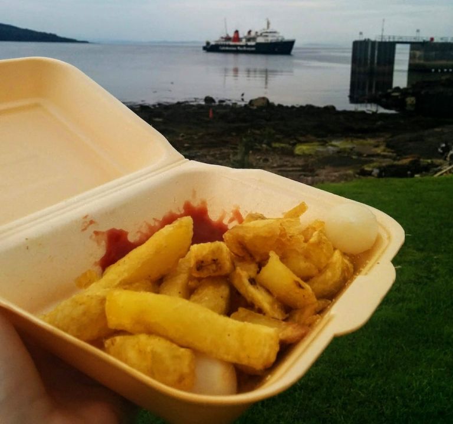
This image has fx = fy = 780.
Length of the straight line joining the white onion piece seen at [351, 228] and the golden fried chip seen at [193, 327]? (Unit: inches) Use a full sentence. In the real scene, the white onion piece seen at [351, 228] and the golden fried chip seen at [193, 327] are separated by 4.3 inches, point to point.
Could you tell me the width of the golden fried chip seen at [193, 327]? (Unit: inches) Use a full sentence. The golden fried chip seen at [193, 327] is roughly 0.7 inches across.
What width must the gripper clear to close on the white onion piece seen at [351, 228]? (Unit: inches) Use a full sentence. The width across the white onion piece seen at [351, 228] works out to 1.1 inches.
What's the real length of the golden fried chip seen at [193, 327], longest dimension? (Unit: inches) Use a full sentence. Lengthwise, the golden fried chip seen at [193, 327] comes in at around 2.9 inches.
